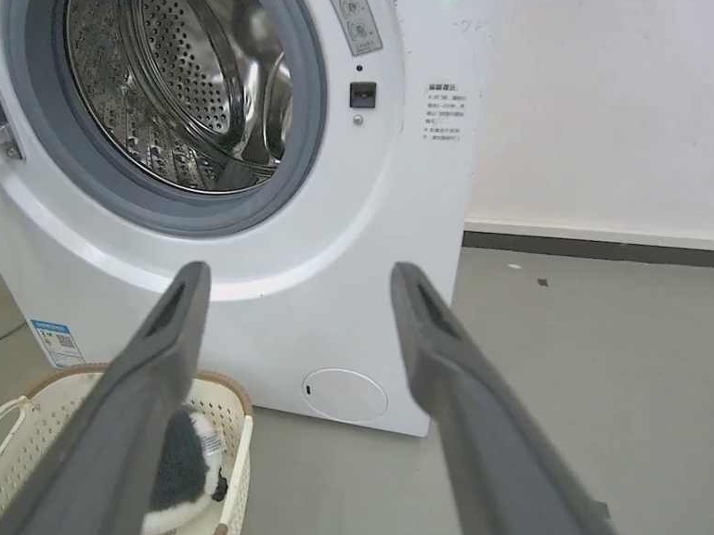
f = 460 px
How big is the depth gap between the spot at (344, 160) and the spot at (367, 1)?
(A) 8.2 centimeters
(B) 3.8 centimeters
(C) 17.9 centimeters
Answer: A
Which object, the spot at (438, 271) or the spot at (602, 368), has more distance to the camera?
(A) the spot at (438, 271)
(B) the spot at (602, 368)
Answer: B
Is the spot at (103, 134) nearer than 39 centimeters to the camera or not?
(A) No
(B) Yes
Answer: A
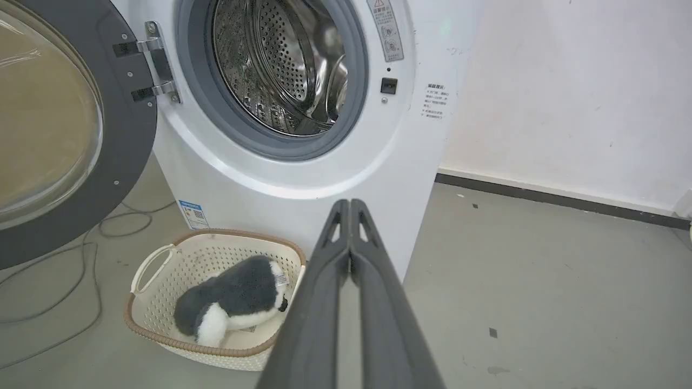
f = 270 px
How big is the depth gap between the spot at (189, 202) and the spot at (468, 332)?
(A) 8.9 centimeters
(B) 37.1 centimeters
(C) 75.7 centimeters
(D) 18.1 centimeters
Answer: A
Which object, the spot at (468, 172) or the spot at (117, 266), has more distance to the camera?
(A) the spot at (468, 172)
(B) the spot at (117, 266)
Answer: A
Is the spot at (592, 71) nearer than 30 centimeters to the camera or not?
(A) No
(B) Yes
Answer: A
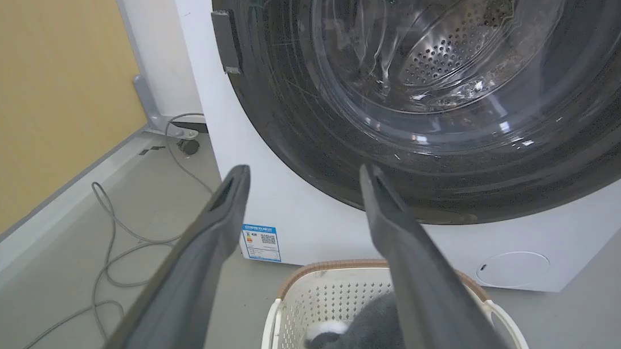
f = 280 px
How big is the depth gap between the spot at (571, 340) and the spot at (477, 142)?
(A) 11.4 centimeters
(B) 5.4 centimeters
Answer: A
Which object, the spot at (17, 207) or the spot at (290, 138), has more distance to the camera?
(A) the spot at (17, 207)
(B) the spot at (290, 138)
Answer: A
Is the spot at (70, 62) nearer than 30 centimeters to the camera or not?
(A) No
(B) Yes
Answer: A
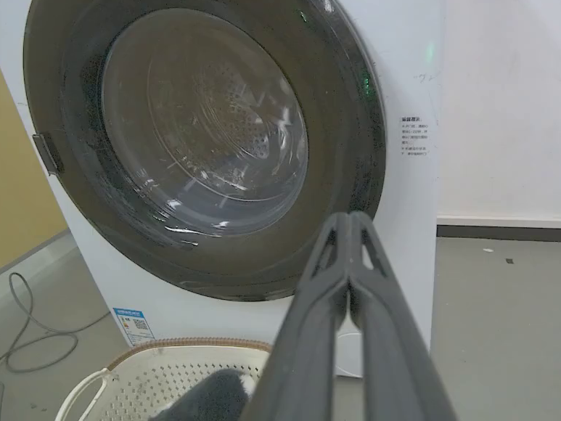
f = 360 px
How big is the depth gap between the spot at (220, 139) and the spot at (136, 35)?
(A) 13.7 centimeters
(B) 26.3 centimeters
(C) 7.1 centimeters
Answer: C
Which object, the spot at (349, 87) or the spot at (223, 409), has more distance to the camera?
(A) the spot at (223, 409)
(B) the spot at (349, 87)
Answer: A
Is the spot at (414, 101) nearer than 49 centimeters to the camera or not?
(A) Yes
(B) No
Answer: A
